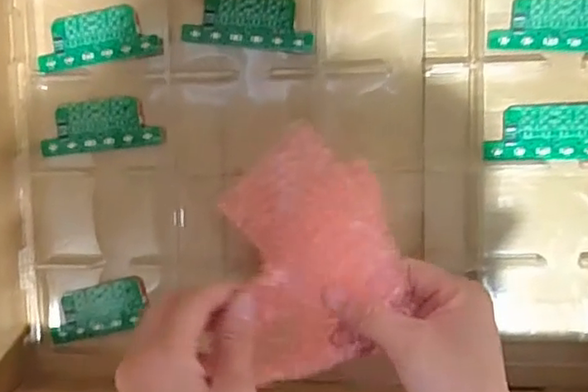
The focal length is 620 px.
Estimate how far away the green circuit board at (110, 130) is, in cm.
65.4
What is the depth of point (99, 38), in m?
0.643
